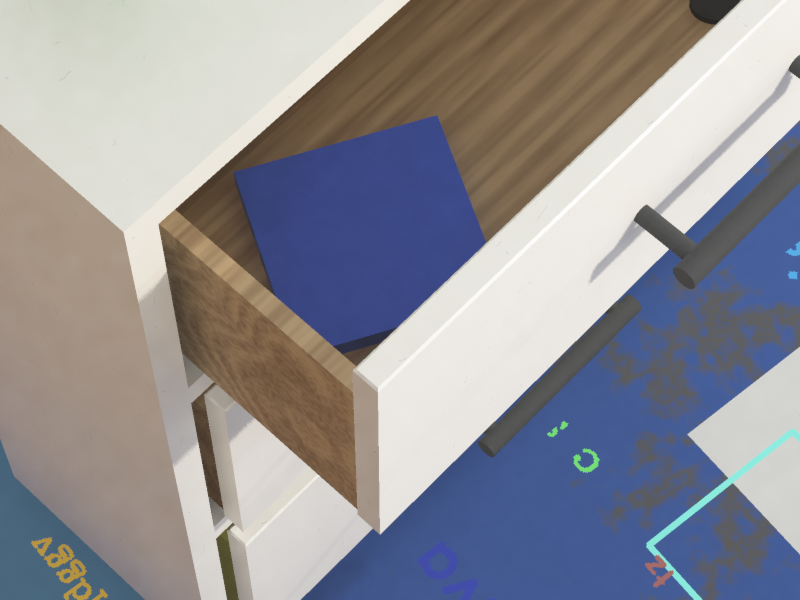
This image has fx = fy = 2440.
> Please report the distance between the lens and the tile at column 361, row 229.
988 mm.
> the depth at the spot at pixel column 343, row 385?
851 mm.
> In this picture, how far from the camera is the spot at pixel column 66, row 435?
1127 mm.
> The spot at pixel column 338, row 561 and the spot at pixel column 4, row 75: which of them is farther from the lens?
The spot at pixel column 338, row 561.
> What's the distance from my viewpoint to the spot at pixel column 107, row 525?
1205 mm.
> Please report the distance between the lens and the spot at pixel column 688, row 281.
914 mm.
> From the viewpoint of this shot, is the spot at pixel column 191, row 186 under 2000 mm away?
Yep.
